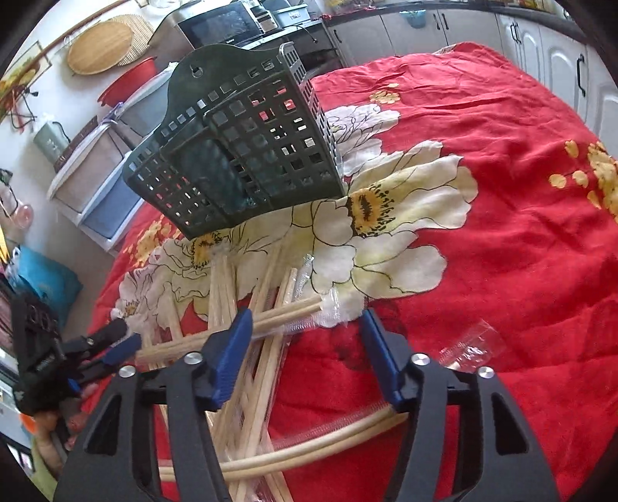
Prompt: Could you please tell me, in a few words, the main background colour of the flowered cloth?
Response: Bright red

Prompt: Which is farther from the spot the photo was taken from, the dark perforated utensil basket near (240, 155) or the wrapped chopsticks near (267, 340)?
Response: The dark perforated utensil basket.

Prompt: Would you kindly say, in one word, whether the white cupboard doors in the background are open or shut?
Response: Shut

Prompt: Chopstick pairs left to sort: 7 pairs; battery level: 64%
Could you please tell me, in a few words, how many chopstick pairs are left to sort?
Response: 7 pairs

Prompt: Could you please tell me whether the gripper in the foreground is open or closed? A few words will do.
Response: The gripper is open.

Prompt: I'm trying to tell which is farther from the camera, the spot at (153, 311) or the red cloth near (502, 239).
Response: The spot at (153, 311).

